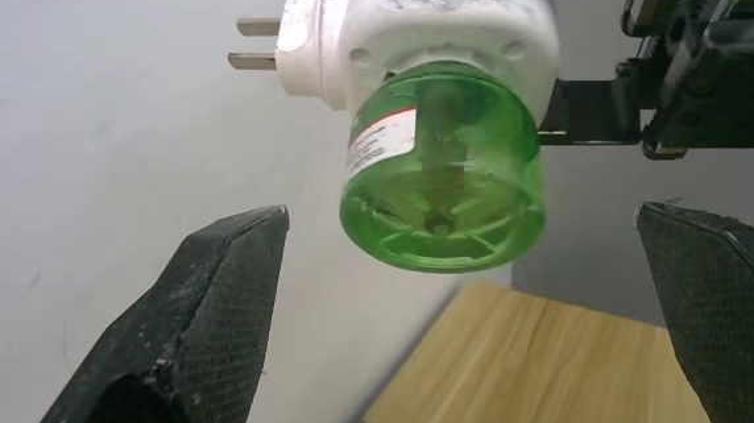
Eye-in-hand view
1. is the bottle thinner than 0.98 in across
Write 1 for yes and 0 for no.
0
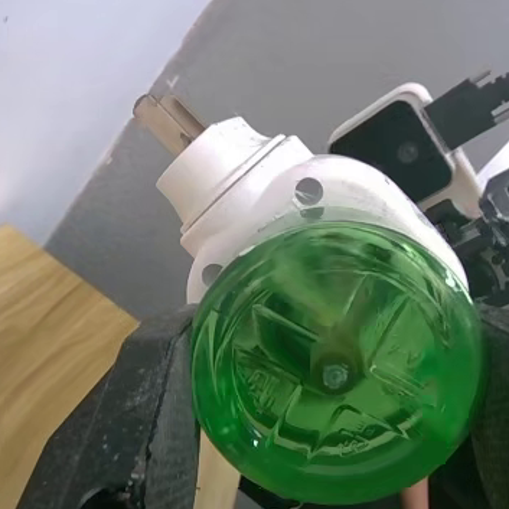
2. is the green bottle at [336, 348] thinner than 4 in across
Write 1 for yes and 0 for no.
1
